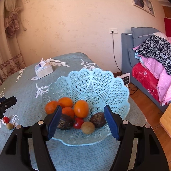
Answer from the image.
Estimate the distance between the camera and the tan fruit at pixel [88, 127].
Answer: 13.5 centimeters.
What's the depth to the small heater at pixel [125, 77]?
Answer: 122.4 centimeters.
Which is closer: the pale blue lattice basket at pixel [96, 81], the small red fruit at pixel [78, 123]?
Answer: The small red fruit.
